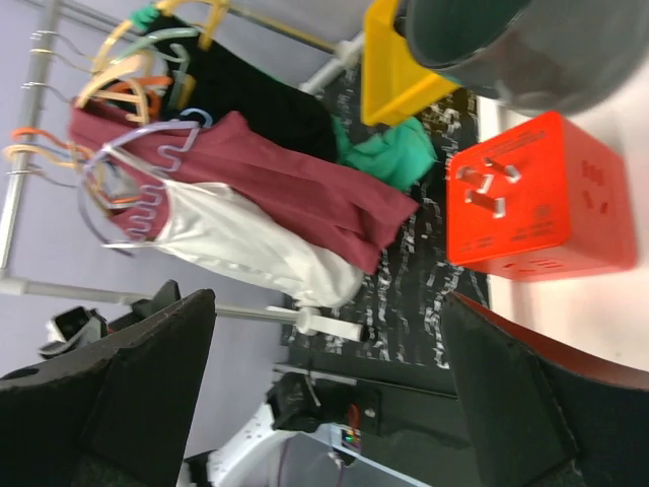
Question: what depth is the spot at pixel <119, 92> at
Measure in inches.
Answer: approx. 19.6in

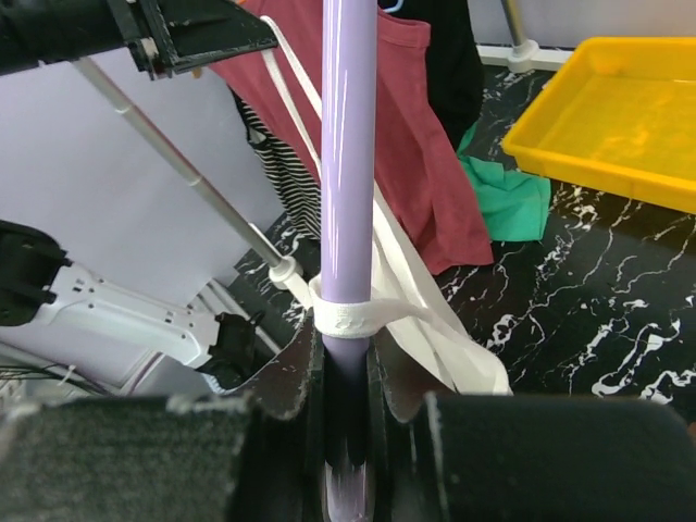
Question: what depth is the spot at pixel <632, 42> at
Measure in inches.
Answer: approx. 24.4in

